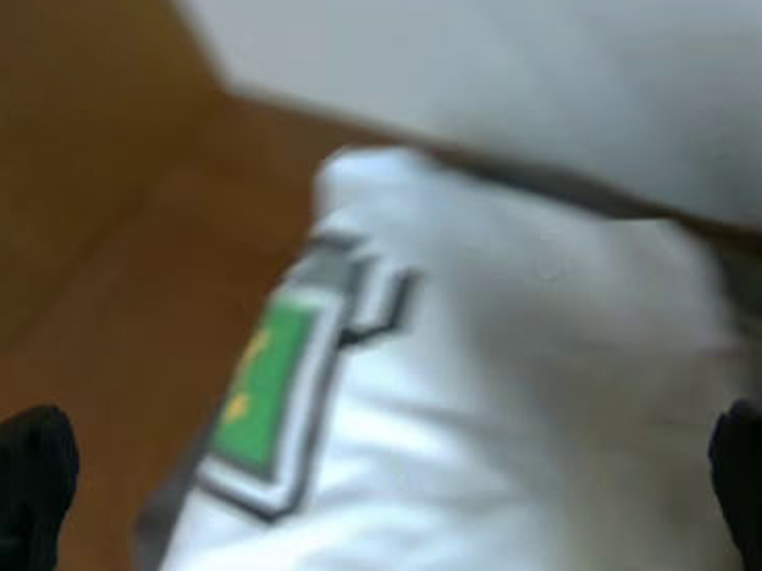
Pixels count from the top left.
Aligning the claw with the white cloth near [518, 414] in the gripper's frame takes 46 mm right and 106 mm down.
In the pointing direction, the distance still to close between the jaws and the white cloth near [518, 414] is 116 mm.
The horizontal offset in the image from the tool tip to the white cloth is 46 mm right.
